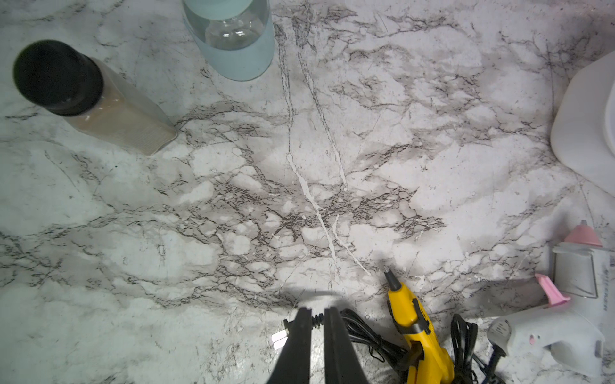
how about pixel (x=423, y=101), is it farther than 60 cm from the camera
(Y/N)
N
